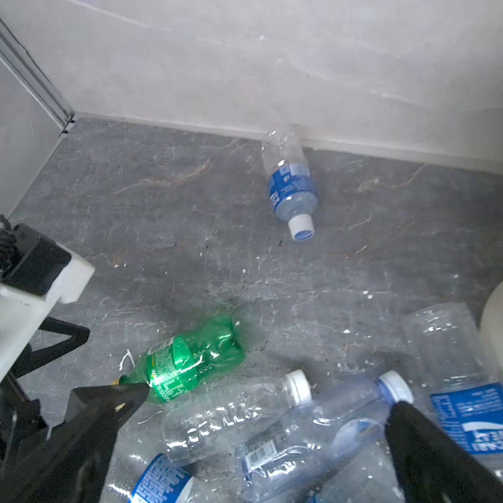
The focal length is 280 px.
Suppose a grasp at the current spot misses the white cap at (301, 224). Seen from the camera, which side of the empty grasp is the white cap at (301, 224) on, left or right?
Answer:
right
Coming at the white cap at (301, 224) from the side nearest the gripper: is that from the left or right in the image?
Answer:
left
